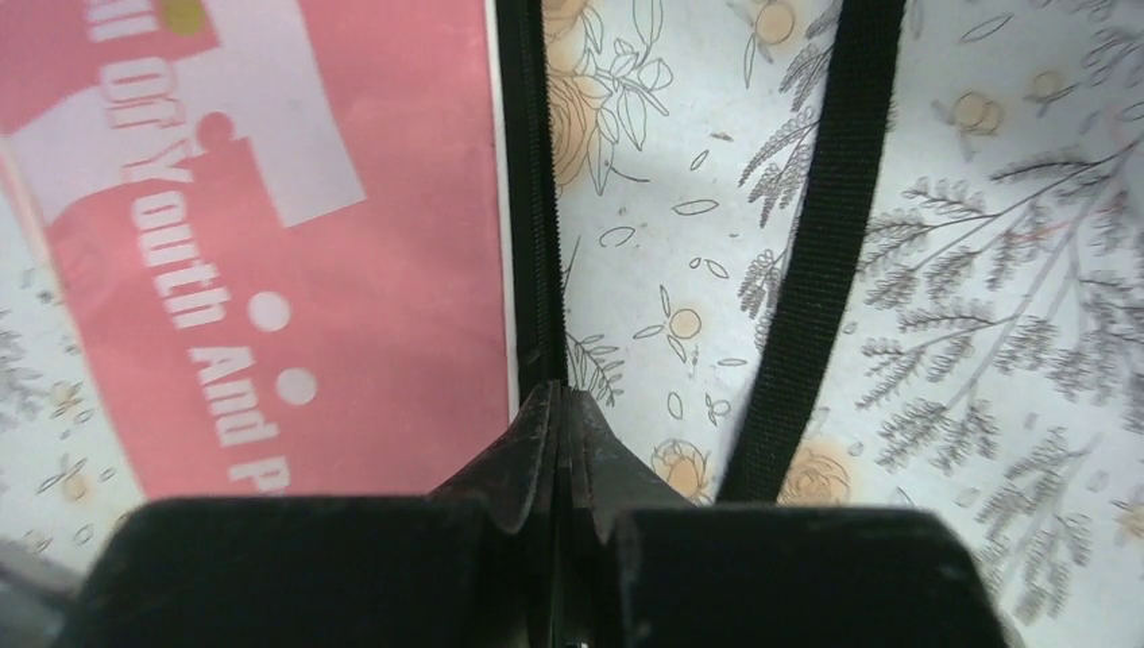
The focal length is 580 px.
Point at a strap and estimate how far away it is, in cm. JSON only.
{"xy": [864, 60], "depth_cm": 16.2}
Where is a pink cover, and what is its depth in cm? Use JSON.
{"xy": [251, 141], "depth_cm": 16.7}
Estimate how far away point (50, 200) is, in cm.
17.4
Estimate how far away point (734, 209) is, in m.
0.171
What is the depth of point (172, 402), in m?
0.181
